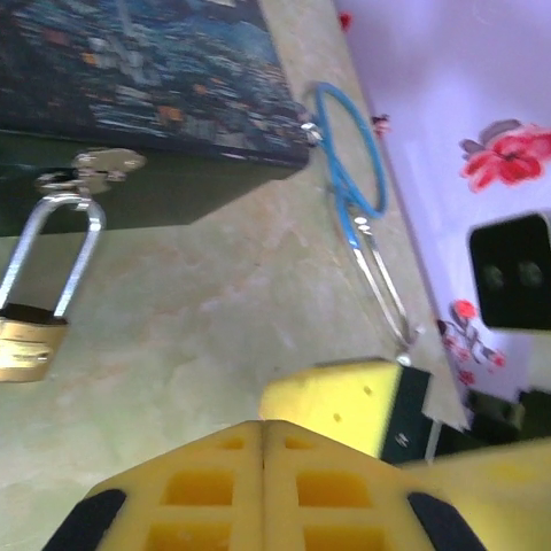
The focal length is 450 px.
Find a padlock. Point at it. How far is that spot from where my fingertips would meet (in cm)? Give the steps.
Where the fingertips would meet: at (263, 416), depth: about 9.5 cm
Padlock: at (17, 339), depth: about 15.4 cm
Ahead = object depth - fingertip depth = 15.4 - 9.5 = 5.9 cm
Right of the fingertips: about -8.4 cm
Down from the fingertips: about -0.8 cm
Total distance = sqrt(ahead^2 + right^2 + down^2) = sqrt(5.9^2 + (-8.4)^2 + (-0.8)^2) = 10.3 cm
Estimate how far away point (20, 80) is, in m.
0.11
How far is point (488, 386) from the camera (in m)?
0.61
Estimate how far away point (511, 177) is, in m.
0.57
